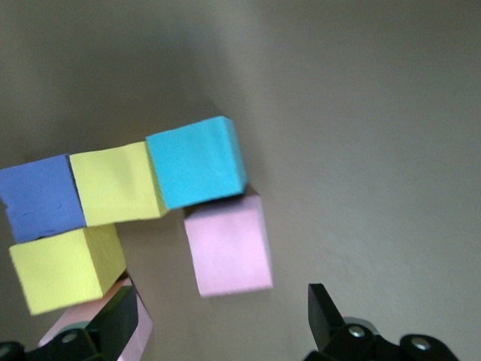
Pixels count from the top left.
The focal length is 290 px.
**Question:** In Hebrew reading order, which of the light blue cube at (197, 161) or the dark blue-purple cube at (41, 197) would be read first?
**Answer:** The light blue cube.

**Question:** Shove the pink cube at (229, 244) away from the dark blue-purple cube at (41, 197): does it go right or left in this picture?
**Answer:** Right.

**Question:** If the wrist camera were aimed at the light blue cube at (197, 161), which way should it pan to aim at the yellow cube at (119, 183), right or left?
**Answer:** Left.

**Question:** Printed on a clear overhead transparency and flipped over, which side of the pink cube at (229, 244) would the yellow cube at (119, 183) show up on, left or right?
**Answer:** Right.

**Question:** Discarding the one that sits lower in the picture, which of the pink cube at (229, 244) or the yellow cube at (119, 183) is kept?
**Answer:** The yellow cube.

